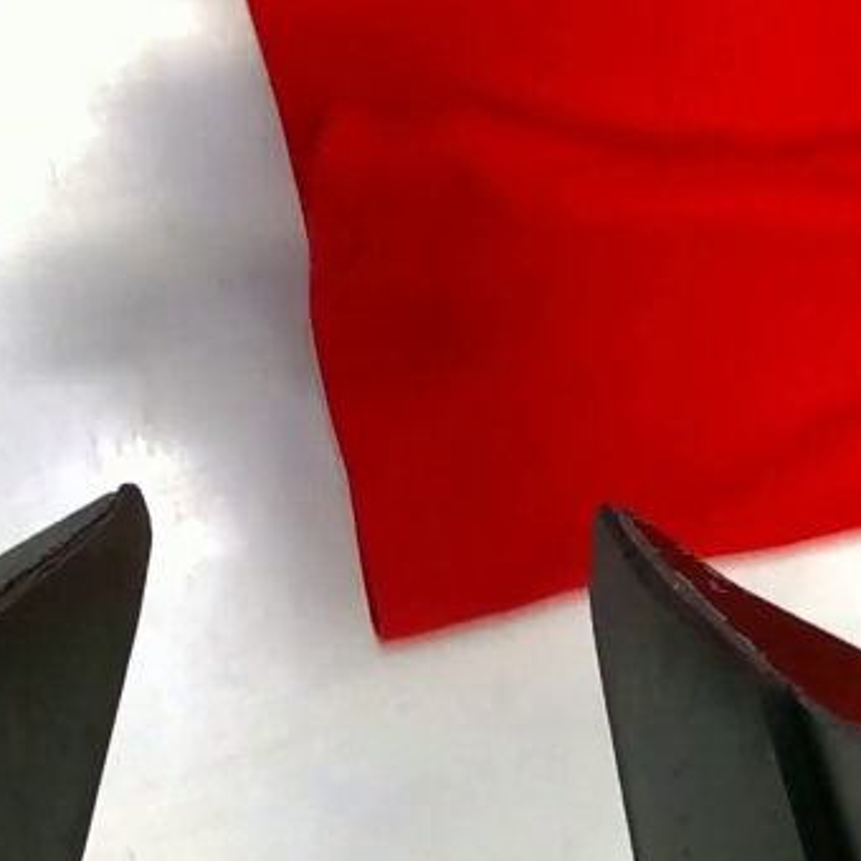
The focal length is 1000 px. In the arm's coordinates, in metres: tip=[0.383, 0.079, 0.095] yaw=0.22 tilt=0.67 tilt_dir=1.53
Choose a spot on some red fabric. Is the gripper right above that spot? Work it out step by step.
Red fabric: pixel (755, 145)
Where the gripper would land: (310, 397)
Error right in the image ≈ 0.104 m
Error up in the image ≈ 0.058 m
Image right, in the arm's axes = (cos(yaw), sin(yaw)) = (cos(0.22), sin(0.22)) = (0.976, 0.218)
Image up, in the arm's axes = (-sin(yaw), cos(yaw)) = (-0.218, 0.976)
Move = error right · image right + error up · image up = 0.104 · (0.976, 0.218) + 0.058 · (-0.218, 0.976) = (0.089, 0.079) m
Target = tip + move = (0.383, 0.079) + (0.089, 0.079) = (0.472, 0.158) m
Length of the move = √(0.089² + 0.079²) = 0.119 m
Lined up (within 0.02 m)? 0.119 ≥ 0.02, so no
